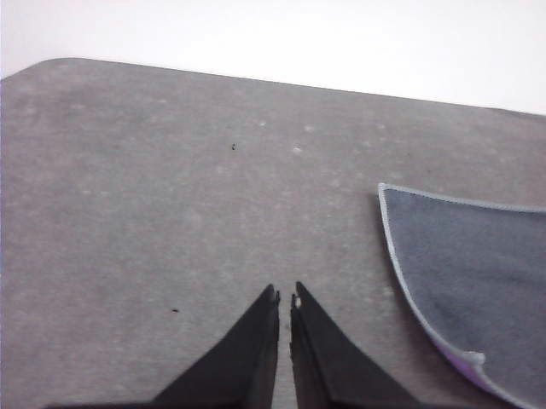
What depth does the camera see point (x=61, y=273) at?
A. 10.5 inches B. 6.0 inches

A

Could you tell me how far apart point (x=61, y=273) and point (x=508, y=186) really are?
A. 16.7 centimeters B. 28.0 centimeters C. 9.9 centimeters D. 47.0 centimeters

D

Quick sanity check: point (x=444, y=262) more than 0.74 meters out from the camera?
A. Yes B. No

B

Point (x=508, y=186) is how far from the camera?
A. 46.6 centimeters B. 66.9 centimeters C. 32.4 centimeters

A

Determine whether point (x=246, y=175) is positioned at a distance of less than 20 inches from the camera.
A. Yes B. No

A

